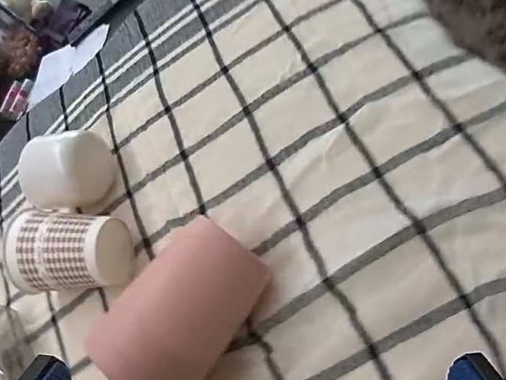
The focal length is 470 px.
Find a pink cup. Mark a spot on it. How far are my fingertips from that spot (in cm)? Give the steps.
Where the fingertips would meet: at (262, 356), depth ≈ 12.9 cm
Pink cup: at (169, 327), depth ≈ 24.5 cm
Ahead = object depth - fingertip depth = 24.5 - 12.9 = 11.6 cm
Right of the fingertips ≈ -4.9 cm
Down from the fingertips ≈ 1.7 cm
Straight-line distance = √(ahead² + right² + down²) = √(11.6² + (-4.9)² + 1.7²) = 12.7 cm
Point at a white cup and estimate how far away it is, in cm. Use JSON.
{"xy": [69, 169], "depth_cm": 34.9}
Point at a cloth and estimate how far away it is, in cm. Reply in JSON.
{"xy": [426, 210], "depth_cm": 25.8}
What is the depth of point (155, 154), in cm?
37.8
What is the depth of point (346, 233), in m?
0.278
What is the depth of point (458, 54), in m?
0.280
